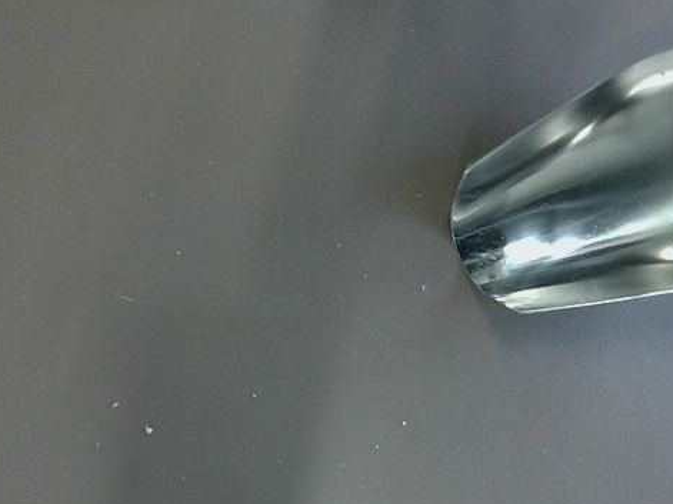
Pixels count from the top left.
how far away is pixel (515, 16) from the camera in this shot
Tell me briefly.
Looking through the camera, pixel (515, 16) is about 30.8 cm away.
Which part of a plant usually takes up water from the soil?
The roots
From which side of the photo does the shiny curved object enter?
The right side
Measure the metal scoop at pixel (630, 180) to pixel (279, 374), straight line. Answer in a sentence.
Measured in 3D, the distance from the metal scoop at pixel (630, 180) to pixel (279, 374) is 17.5 cm.
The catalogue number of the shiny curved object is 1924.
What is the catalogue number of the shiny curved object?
1924
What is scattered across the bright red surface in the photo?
The surface is grey, with tiny pale specks
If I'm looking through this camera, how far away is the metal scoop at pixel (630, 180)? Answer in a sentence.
The photo places the metal scoop at pixel (630, 180) at a depth of 27.8 cm.
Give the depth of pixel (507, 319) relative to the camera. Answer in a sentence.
In this image, the depth of pixel (507, 319) is roughly 30.0 cm.
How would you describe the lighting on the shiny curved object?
It catches bright, glaring highlights, while soft shadows fall across the surface around it.
